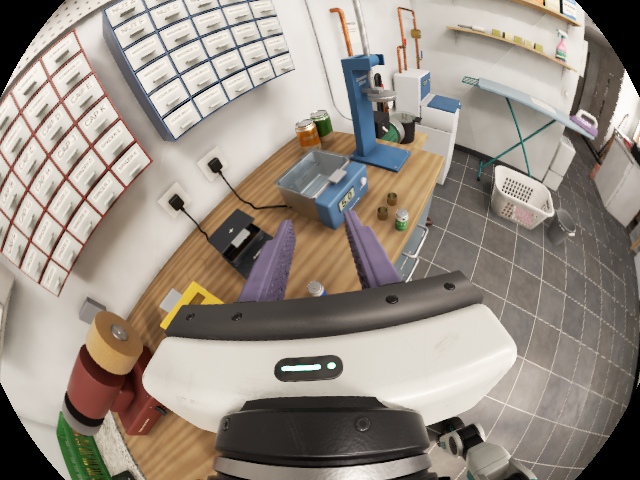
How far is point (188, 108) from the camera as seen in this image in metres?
0.325

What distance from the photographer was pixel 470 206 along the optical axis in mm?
1396

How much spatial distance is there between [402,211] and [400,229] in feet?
0.141

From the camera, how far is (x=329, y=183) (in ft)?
1.429

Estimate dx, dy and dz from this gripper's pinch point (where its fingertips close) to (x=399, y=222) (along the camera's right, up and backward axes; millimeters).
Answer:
(159, 21, -191)

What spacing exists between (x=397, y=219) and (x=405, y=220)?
0.016 metres

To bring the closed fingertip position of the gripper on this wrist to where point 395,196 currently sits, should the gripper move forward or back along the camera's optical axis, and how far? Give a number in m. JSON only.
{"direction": "forward", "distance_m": 0.254}

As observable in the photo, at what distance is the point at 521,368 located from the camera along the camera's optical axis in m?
0.675

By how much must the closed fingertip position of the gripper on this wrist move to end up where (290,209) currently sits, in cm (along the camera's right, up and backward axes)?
(-7.3, 6.3, -31.6)

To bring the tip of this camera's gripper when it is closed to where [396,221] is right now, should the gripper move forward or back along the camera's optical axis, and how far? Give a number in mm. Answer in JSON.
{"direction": "forward", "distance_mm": 199}

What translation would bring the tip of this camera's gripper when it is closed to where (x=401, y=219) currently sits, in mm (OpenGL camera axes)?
(160, 26, -181)

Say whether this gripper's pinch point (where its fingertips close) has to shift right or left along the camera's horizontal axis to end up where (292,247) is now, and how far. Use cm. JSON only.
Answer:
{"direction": "left", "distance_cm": 2.4}

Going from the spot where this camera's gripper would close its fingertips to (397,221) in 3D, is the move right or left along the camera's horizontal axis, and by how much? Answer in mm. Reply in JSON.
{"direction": "right", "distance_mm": 156}

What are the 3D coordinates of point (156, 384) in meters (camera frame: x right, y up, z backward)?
(-0.054, -0.048, -0.043)

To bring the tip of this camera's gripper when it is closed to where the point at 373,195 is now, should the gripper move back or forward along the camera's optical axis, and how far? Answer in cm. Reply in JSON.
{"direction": "forward", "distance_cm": 28.8}

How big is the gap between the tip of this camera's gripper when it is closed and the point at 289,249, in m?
0.048

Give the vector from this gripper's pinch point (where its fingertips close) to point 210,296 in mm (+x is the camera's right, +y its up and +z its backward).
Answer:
(-177, -105, -95)

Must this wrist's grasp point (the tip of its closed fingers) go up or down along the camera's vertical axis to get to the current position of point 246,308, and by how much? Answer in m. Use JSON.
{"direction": "down", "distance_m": 0.041}

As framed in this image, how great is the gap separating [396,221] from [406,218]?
24 mm

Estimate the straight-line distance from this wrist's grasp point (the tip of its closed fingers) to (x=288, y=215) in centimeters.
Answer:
32.9
